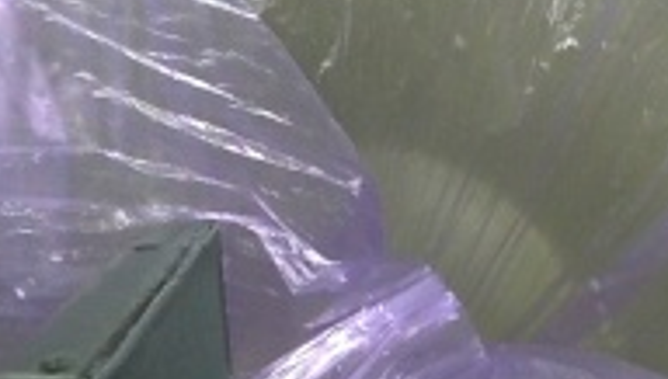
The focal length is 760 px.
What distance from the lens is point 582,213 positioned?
0.497 feet

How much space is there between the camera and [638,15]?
136mm

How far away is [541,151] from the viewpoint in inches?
5.83

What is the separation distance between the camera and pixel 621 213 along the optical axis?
0.485 feet

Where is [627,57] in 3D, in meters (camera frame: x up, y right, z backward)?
(0.025, 0.056, -0.140)

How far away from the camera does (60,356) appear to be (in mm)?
66

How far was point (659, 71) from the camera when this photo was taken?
0.139 meters

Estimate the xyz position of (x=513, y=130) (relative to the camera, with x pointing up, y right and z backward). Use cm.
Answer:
(1.2, 3.5, -14.6)

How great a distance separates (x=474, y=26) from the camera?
13.4cm

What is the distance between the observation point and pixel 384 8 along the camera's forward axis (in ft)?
0.440

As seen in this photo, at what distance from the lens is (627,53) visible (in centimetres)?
13.9

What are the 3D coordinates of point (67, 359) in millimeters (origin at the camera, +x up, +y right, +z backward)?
(-14, -22, -65)
